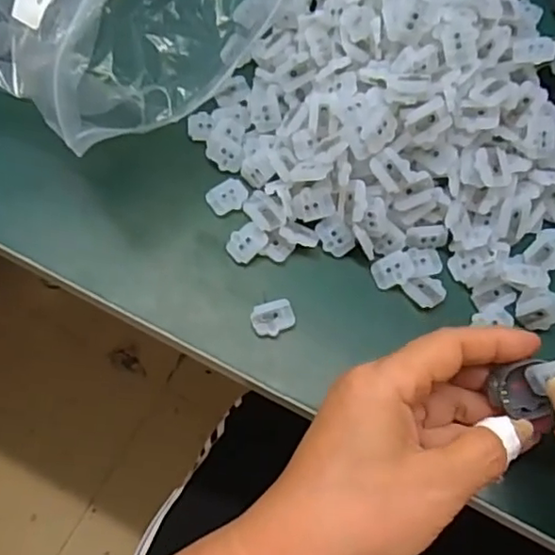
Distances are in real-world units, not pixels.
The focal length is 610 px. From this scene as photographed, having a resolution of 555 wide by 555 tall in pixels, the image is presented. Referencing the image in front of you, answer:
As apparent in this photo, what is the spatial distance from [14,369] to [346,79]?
35.01 inches

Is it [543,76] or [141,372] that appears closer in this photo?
[543,76]

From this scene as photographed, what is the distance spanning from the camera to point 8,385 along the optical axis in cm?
102.8

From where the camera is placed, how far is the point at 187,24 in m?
0.405

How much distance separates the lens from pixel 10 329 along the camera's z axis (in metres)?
1.046

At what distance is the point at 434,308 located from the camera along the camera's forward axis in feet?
1.062

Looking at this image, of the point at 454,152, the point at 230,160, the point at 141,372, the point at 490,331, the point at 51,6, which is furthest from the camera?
the point at 141,372

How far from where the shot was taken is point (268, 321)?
1.042ft

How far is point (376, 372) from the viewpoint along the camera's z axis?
0.235 metres

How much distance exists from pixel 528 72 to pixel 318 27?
0.121 m

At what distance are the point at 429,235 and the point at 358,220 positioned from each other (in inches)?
1.57

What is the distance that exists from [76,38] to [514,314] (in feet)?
0.819

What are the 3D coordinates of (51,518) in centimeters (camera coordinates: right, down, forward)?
(-36.9, 39.4, 97.2)

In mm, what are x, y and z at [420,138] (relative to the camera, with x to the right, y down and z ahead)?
(72, -69, 312)

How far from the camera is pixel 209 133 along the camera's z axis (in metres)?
0.362

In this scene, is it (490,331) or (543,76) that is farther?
(543,76)

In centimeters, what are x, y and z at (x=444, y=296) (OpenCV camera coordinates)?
(8.8, 1.0, 32.4)

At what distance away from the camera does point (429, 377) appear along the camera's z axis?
0.241 meters

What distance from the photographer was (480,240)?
12.80 inches

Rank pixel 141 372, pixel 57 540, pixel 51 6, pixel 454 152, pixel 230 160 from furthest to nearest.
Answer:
pixel 141 372
pixel 57 540
pixel 230 160
pixel 454 152
pixel 51 6

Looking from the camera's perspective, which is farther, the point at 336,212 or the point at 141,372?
the point at 141,372

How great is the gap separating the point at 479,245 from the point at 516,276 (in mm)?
25
